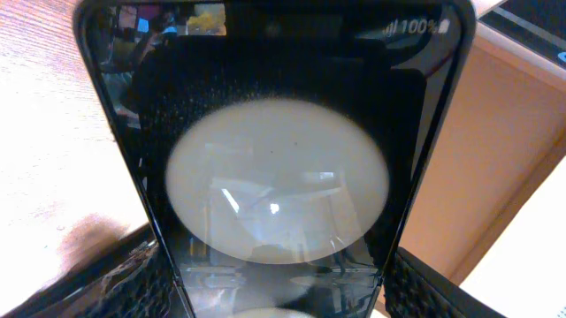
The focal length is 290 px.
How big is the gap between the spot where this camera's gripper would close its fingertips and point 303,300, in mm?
27

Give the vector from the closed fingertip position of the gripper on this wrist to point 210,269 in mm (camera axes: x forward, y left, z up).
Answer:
(4, 24, -5)

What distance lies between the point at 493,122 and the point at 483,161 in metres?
0.116

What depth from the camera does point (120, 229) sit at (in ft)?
1.342

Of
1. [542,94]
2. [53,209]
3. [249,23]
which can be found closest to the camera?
[249,23]

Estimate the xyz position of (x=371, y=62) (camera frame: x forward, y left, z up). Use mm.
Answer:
(65, -20, 22)

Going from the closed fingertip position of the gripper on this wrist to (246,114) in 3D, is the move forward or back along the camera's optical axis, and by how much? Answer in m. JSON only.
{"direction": "back", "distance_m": 0.023}

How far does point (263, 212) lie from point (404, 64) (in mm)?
54

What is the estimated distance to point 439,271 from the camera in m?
0.887

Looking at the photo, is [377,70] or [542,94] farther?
[542,94]

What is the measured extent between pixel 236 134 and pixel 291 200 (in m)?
0.025

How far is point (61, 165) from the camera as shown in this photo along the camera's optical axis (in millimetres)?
240

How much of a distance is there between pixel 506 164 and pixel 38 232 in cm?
105.3

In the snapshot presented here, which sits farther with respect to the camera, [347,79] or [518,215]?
[518,215]

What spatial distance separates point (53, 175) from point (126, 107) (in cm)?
22.9

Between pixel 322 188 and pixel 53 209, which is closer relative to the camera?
pixel 322 188

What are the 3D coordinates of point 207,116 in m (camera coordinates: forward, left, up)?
(0.073, 0.019, 0.011)

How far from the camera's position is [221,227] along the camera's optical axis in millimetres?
89

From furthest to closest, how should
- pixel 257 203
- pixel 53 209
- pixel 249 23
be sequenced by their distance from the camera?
pixel 53 209, pixel 257 203, pixel 249 23

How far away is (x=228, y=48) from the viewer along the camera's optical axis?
6.5 centimetres

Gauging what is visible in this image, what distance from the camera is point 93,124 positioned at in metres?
0.248

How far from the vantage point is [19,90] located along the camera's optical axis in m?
0.176

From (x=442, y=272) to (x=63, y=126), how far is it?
101.5 cm

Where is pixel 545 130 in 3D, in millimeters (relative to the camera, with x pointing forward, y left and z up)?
(812, -748, 83)

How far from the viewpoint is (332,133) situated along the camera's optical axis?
7.4 centimetres

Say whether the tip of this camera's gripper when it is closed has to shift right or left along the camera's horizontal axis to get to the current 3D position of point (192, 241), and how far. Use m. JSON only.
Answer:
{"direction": "left", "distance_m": 0.028}

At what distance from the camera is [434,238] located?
881 millimetres
